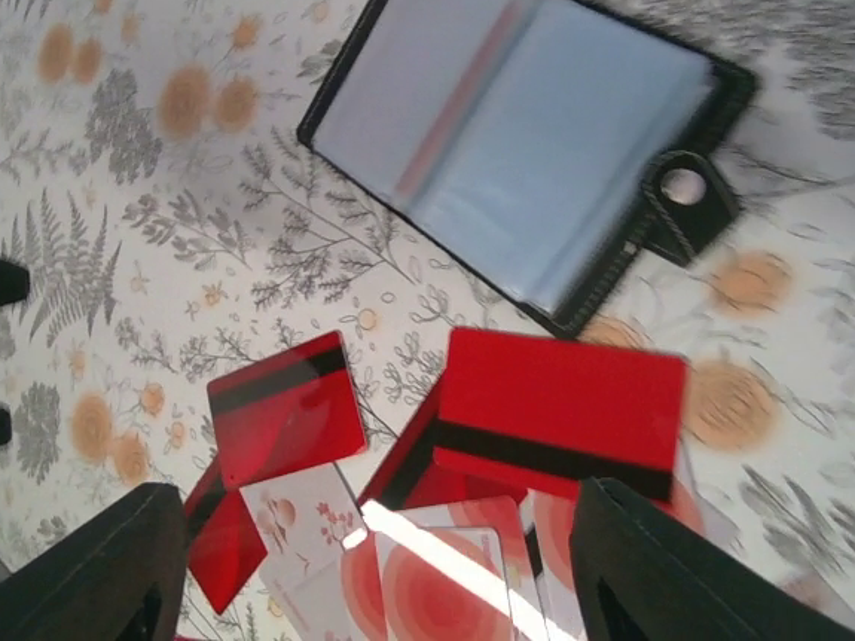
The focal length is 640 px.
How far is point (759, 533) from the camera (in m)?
0.19
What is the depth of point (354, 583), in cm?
26.6
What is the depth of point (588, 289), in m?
0.22
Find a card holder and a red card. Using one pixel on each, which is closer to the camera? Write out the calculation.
Card holder: at (552, 179), depth ≈ 22.3 cm
Red card: at (289, 429), depth ≈ 28.9 cm
Compare the depths: 22.3 < 28.9
Answer: card holder
